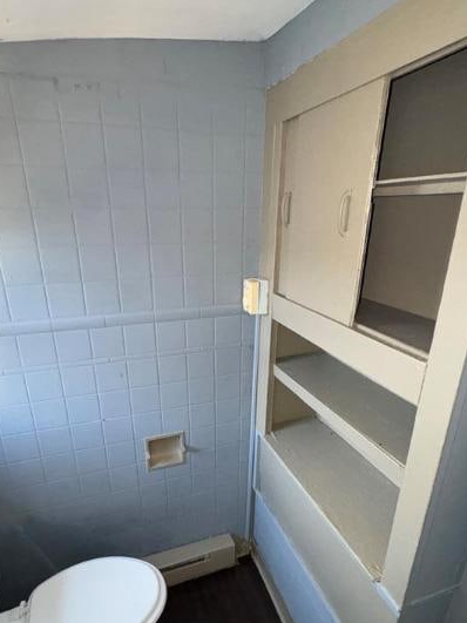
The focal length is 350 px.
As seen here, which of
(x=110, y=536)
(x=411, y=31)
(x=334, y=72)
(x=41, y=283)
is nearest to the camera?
(x=411, y=31)

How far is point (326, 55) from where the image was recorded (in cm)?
96

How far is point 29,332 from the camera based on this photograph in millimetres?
1129

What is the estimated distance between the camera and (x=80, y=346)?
1204mm

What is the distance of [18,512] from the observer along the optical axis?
48.1 inches

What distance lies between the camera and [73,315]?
117cm

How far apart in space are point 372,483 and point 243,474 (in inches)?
24.3

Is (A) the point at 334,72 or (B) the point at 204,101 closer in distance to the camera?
(A) the point at 334,72

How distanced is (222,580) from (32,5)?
2103 mm

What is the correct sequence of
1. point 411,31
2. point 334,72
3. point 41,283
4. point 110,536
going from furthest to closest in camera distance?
point 110,536, point 41,283, point 334,72, point 411,31

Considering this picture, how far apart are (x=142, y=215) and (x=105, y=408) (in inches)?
27.8

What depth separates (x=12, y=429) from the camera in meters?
1.16

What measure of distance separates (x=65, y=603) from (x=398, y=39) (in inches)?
68.0

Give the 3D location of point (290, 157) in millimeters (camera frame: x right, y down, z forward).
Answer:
(172, -463, 1183)

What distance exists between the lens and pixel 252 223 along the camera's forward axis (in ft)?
4.36

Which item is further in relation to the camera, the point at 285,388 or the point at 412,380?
the point at 285,388

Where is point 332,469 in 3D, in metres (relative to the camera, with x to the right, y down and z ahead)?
(0.36, 0.58, 1.24)

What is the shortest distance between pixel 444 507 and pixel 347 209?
72 centimetres

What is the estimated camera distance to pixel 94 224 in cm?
115

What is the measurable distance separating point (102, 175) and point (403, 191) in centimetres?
84

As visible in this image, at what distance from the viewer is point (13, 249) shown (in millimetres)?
1073

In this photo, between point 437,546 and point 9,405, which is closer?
point 437,546

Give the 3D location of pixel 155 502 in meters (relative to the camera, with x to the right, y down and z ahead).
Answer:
(-0.35, 0.85, 1.45)
